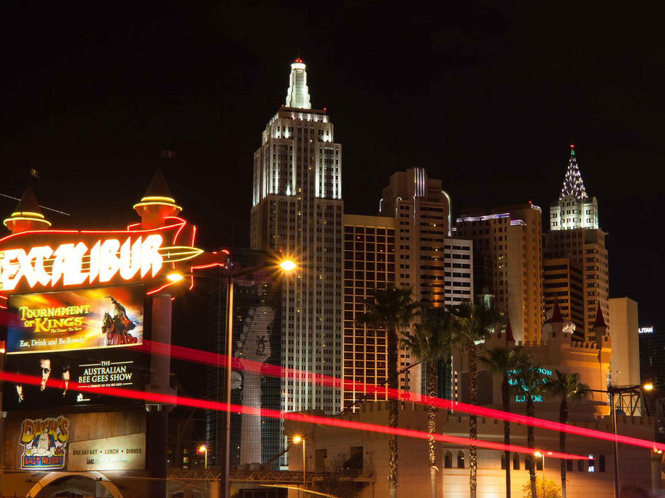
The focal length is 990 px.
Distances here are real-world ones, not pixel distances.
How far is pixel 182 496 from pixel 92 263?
86.3 feet

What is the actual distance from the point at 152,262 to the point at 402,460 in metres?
26.7

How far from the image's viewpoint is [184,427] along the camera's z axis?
71669 mm

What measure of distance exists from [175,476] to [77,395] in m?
10.5

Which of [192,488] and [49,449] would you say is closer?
[49,449]

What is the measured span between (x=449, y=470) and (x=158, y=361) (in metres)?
27.5

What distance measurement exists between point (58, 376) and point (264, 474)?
57.5 ft

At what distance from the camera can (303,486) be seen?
6883cm

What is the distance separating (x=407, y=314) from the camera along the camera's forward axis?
201ft

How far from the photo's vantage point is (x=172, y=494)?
75480mm

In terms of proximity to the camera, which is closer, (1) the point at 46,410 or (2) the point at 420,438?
(1) the point at 46,410

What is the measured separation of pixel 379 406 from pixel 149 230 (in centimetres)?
2620

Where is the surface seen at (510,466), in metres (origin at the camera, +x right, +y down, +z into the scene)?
(12.75, 15.63, 69.77)

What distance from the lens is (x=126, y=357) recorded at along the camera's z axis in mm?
56144

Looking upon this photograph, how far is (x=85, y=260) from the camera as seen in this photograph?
2255 inches

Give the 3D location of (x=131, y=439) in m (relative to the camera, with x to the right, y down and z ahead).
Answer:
(-11.30, 10.81, 56.63)

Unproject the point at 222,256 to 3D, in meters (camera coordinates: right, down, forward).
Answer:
(-5.02, 0.36, 46.21)

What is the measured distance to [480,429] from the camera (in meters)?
76.4

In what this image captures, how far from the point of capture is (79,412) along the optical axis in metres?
58.9

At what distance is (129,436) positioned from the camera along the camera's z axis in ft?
186
